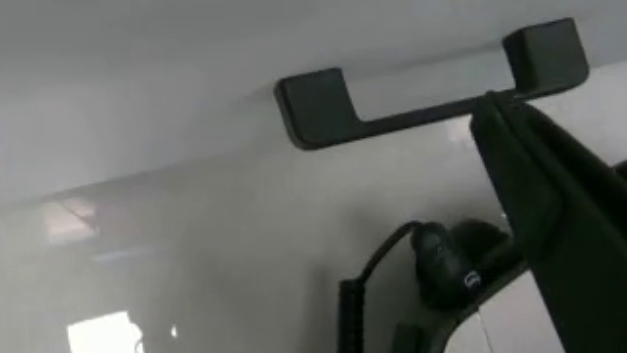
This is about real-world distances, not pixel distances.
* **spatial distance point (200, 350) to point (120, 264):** 11.0 centimeters
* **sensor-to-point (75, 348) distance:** 55.8 centimeters
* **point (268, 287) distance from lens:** 63.9 centimeters
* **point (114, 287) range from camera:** 58.5 centimeters
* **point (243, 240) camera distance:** 63.4 centimeters
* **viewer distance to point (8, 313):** 55.3 centimeters
